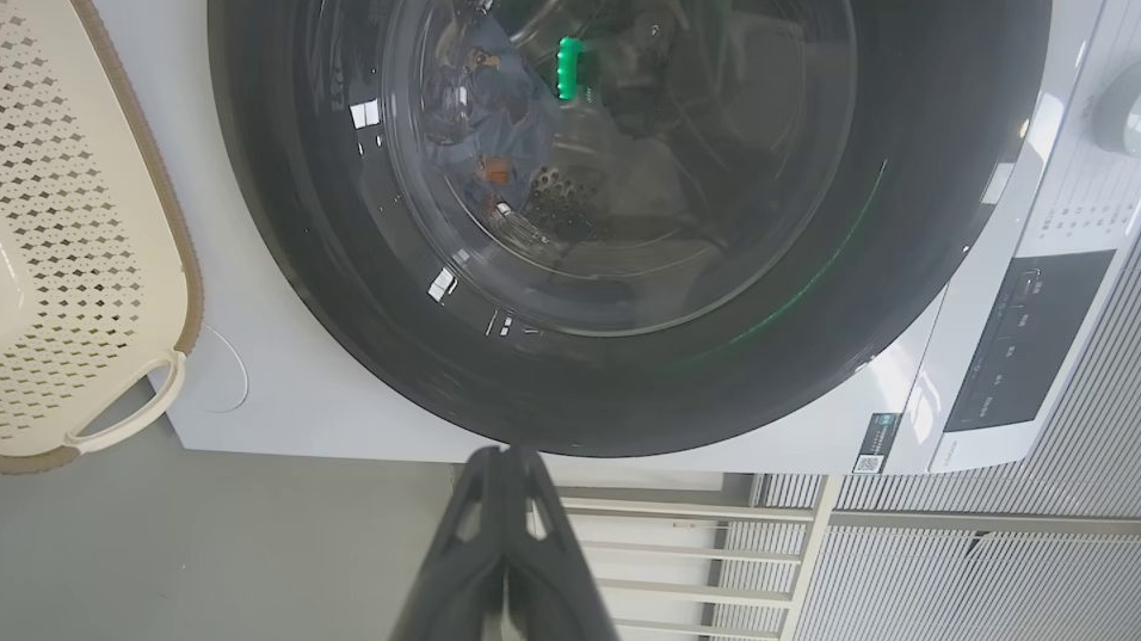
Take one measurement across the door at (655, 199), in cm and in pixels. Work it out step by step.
Real size ≈ 44.6 cm
Endpoints: (245, 199), (981, 199)
Size in pixels = 981 - 245 = 736 px
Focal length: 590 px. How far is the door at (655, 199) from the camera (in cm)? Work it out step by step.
Distance from the camera = focal length × real size / size in pixels = 590 × 44.6 / 736 = 35.8 cm
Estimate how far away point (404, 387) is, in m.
0.436
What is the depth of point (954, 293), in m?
0.392
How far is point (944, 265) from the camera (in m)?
0.343
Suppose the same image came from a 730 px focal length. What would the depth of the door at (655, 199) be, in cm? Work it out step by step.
Distance from the camera = focal length × real size / size in pixels = 730 × 44.6 / 736 = 44.2 cm
